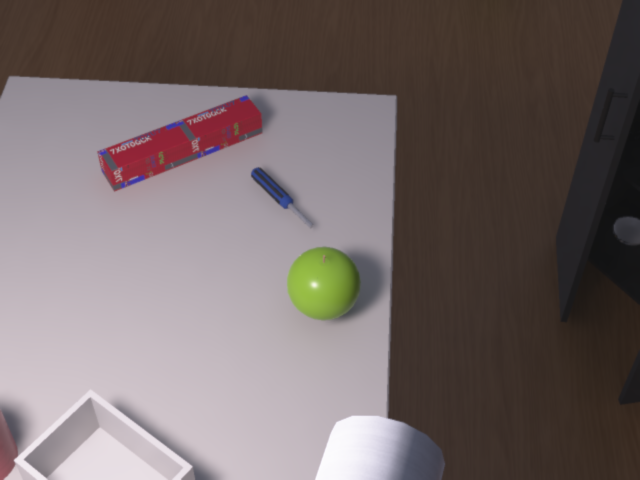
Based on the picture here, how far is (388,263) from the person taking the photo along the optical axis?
121.5cm

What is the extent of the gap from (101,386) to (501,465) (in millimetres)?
1171

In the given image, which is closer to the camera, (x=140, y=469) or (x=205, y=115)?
(x=140, y=469)

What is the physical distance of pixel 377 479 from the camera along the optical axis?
1.887 ft

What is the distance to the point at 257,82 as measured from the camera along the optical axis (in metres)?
2.804

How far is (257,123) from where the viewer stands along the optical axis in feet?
4.383

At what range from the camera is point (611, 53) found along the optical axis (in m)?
1.984

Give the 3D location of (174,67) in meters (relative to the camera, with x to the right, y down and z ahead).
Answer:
(-0.402, -0.477, 2.842)

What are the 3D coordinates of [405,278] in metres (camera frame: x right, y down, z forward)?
(0.197, 0.089, 2.370)

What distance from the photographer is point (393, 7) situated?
9.910ft

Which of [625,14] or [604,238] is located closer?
[625,14]

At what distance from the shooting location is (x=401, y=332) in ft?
7.457

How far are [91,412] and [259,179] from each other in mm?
382

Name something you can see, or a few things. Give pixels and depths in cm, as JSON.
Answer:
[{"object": "screwdriver", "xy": [277, 193], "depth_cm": 126.4}]

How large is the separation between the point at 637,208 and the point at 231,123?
58.39 inches

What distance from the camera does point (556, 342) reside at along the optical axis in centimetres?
225.8

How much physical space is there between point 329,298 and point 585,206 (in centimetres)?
114.7

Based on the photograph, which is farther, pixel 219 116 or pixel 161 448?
pixel 219 116
